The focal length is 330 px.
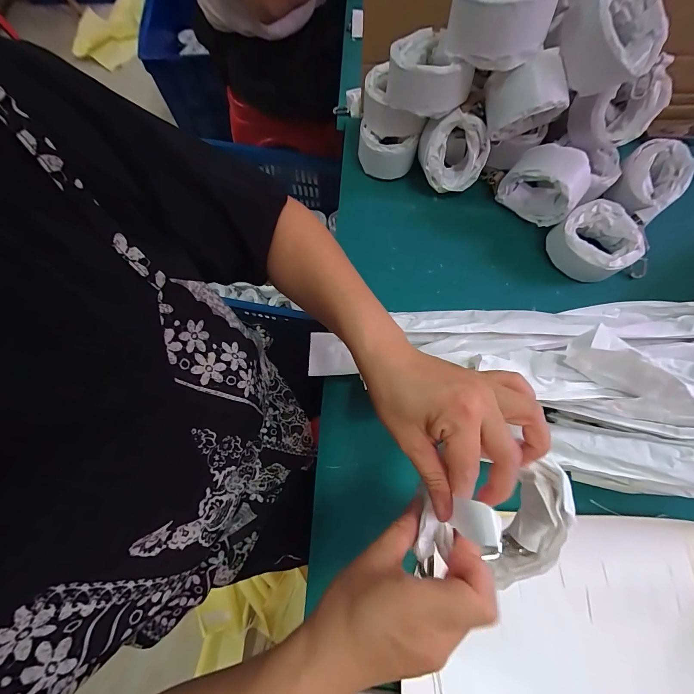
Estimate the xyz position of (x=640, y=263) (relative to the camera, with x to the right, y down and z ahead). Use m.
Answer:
(0.397, -0.112, 0.443)

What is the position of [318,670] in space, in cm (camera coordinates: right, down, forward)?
(-1.7, 19.3, 19.6)

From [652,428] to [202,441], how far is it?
42.9 centimetres

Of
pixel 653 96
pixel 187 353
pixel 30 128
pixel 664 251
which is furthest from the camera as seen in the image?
pixel 664 251

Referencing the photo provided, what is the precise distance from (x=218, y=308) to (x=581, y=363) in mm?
348

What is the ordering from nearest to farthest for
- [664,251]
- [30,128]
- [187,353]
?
[30,128]
[187,353]
[664,251]

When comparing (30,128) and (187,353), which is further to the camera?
(187,353)

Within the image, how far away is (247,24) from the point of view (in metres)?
0.705

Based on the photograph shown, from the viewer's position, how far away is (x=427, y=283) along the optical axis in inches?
17.94

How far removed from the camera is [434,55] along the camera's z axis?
394mm

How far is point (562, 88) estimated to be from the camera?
0.355 meters

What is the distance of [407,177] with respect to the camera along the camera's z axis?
50.0cm

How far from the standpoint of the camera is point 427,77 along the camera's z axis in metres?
0.359

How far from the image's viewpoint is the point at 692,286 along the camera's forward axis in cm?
48.5

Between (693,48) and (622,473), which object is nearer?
(622,473)

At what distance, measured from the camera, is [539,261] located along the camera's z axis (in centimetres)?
46.6

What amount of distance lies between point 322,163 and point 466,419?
36.45 inches

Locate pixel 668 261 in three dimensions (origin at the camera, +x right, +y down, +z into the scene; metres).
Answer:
(0.467, -0.123, 0.476)

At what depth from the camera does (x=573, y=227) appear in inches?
16.67

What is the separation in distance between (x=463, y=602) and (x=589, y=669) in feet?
0.964

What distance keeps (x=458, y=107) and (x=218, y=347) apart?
1.316 ft

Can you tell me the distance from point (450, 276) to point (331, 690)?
430 millimetres

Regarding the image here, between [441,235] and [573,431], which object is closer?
[573,431]
